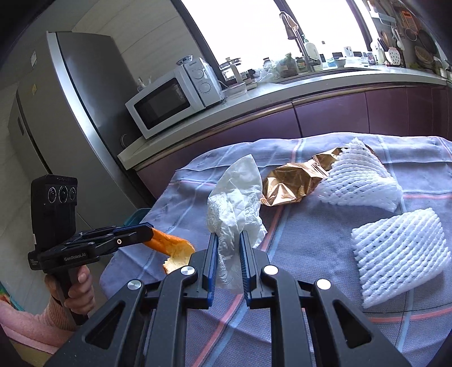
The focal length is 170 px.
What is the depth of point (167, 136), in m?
0.608
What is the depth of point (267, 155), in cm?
31.1
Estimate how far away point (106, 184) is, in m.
0.649
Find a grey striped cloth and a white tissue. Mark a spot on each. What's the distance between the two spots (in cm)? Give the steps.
Grey striped cloth: pixel (308, 241), depth ≈ 16.7 cm
White tissue: pixel (234, 200), depth ≈ 13.5 cm
Offset across the image ≈ 9.3 cm
Depth offset = 16.7 - 13.5 = 3.2 cm
Straight-line distance = √(offset across the image² + depth offset²) = √(9.3² + 3.2²) = 9.8 cm
